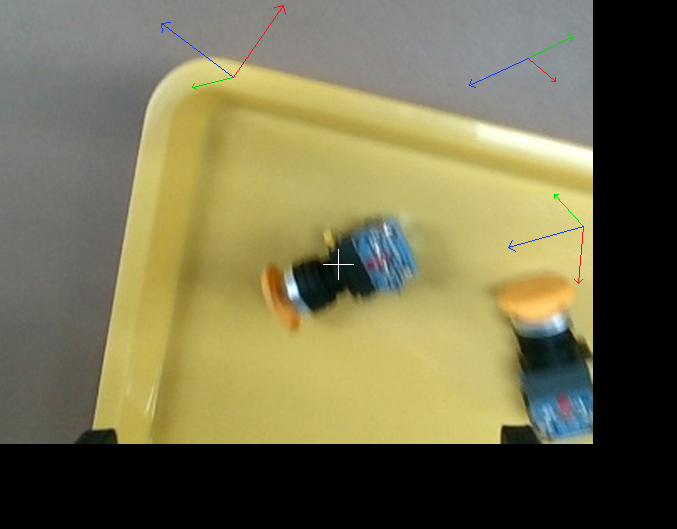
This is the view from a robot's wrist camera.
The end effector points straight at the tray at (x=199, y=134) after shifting 2.8 in left and 2.9 in up.
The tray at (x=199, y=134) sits 13.7 in from the camera.
